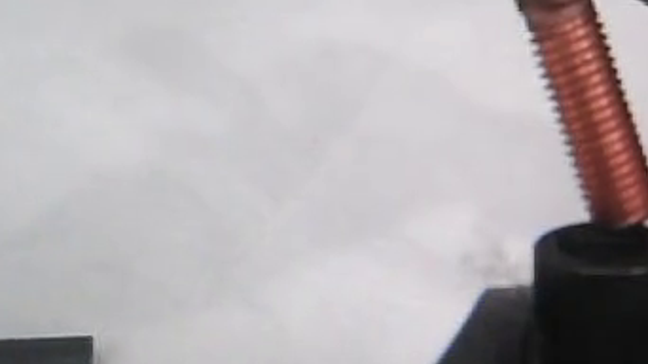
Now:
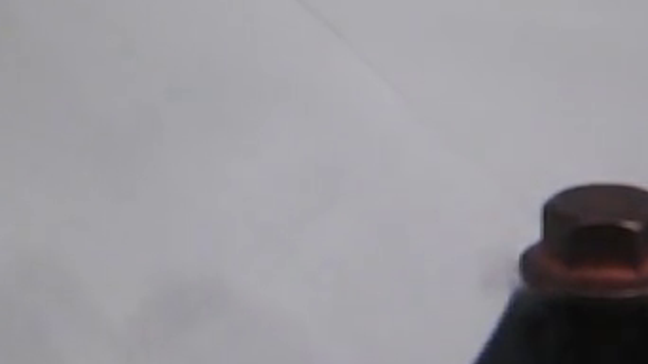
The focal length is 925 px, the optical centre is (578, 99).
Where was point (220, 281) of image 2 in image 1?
[335, 106]
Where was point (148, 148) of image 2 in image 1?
[235, 7]
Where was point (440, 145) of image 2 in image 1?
out of view
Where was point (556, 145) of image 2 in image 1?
out of view
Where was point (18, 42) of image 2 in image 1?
out of view
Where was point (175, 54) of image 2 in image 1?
out of view
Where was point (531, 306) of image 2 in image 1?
on the gripper
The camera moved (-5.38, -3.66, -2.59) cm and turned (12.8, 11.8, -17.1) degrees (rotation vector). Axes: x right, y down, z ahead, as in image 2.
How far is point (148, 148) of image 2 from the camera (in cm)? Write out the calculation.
In image 1: (235, 7)
Lens distortion: small
Without the rotation = (235, 7) rotated by (-12.8, -11.8, 17.1) degrees = (20, 77)
Shift in x = 20 - 148 = -128 px
Pixels from centre = 20 - 578 = -558 px
Depth = (focal length * move right - pixels from centre * move ahead) / shift = (925 * (-5.38) - (-558) * (-2.59)) / (-128) = (-4976.5 - 1445.22) / (-128) = -6421.72 / (-128) = 50.2 cm
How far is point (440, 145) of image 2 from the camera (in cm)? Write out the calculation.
In image 1: out of view, so can't triangulate
Depth ≈ 71.1 cm
